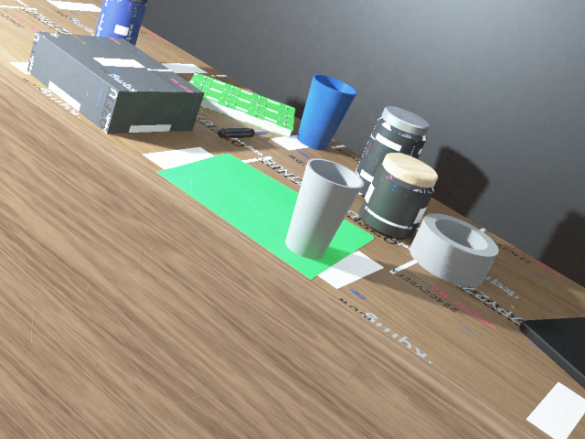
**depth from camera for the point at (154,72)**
approximately 114.5 cm

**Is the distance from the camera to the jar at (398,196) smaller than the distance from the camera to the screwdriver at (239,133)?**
yes

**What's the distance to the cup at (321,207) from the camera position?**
approximately 89.8 cm

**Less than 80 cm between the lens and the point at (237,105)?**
no

